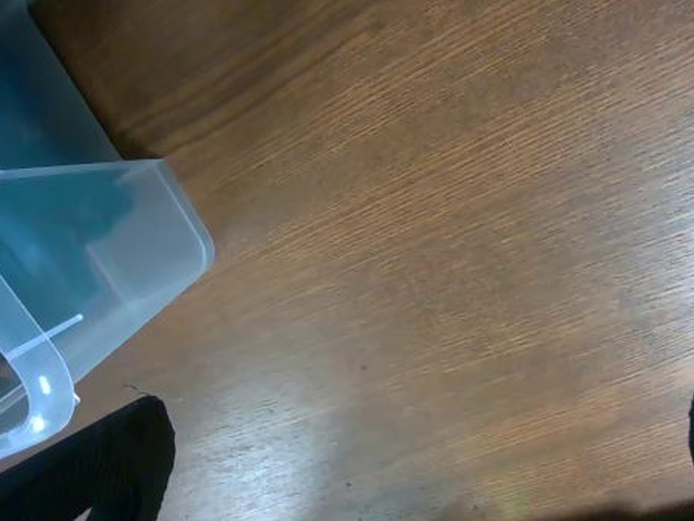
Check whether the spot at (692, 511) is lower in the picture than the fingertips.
yes

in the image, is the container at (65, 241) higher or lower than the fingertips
higher

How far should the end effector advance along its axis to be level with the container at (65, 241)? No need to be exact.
146 millimeters

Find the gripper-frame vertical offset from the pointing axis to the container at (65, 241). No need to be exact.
down: 30 millimeters

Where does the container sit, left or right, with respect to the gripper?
left

